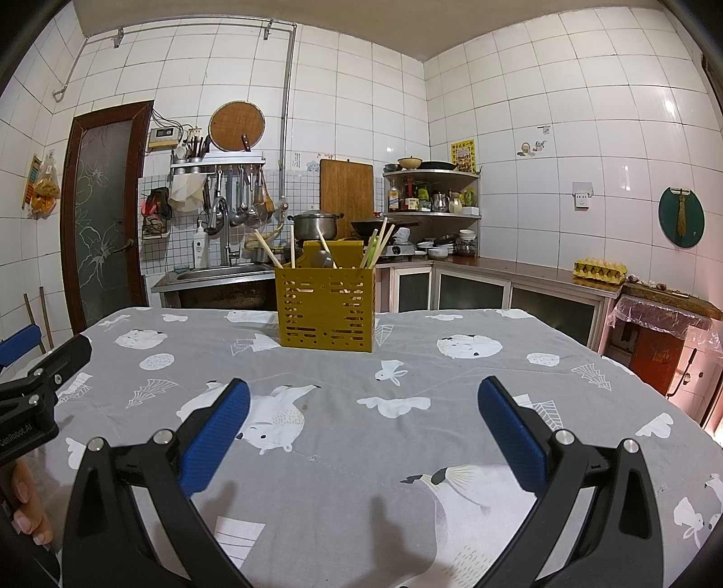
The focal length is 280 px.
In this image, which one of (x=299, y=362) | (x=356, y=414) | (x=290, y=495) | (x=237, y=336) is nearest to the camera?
(x=290, y=495)

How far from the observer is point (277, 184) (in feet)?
5.390

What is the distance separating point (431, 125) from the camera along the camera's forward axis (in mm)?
2176

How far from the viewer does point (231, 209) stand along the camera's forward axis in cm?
147.4

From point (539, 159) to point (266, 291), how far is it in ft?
6.161

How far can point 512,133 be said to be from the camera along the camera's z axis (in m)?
1.538

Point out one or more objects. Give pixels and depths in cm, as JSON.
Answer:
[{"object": "egg tray", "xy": [599, 272], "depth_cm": 102.6}]

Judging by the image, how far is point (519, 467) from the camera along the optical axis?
2.47 inches

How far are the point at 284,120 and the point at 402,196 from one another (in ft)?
3.492

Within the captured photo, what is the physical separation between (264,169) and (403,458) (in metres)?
1.800

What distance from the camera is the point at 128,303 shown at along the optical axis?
127.9cm

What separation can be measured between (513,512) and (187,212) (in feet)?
5.734

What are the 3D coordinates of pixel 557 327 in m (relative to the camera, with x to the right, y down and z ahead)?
(0.920, 0.142, 1.072)

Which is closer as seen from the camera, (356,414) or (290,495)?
(290,495)

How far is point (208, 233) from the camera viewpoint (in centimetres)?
144.0

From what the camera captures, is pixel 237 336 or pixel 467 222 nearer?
pixel 237 336

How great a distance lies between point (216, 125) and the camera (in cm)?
132.0

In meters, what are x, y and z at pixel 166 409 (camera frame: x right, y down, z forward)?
(-0.223, 0.128, 0.241)
